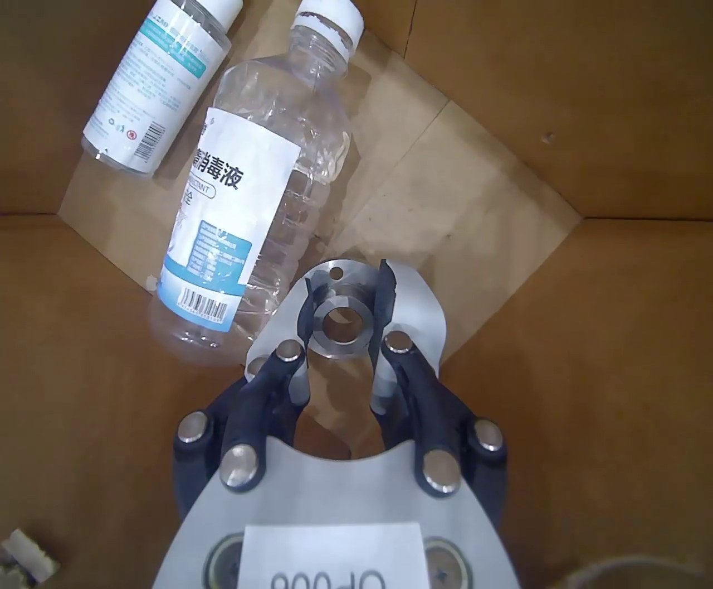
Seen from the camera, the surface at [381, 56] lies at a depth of 15 centimeters.
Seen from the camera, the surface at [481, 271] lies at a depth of 17 centimeters.
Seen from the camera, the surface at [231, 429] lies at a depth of 7 centimeters.
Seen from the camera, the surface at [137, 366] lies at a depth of 16 centimeters.
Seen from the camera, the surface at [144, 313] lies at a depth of 19 centimeters.
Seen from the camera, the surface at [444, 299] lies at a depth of 18 centimeters.
